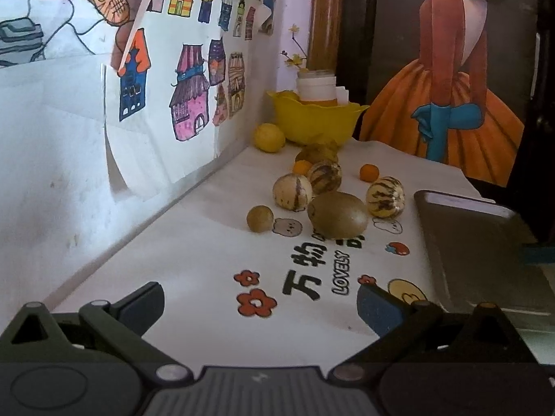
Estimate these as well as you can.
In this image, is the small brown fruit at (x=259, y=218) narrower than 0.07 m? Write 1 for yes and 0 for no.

1

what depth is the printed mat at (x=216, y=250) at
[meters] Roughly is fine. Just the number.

0.28

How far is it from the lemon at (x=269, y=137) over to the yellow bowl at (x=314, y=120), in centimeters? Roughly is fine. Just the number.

10

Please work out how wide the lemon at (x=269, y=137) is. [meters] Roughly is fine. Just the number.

0.06

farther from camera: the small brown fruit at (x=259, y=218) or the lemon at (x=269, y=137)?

lemon

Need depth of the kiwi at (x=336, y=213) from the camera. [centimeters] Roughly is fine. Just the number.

30

